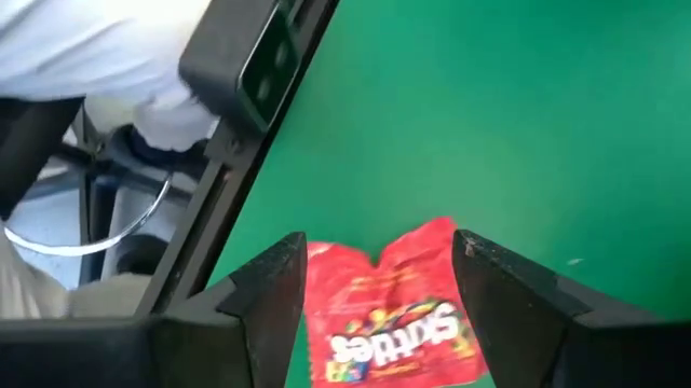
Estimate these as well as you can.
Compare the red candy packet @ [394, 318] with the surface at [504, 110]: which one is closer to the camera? The red candy packet @ [394, 318]
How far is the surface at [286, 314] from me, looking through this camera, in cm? About 8 cm
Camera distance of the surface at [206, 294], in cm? About 7 cm
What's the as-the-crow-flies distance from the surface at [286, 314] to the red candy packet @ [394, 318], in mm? About 81 mm
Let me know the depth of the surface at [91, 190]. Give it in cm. About 86 cm
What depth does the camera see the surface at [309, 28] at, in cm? About 19 cm
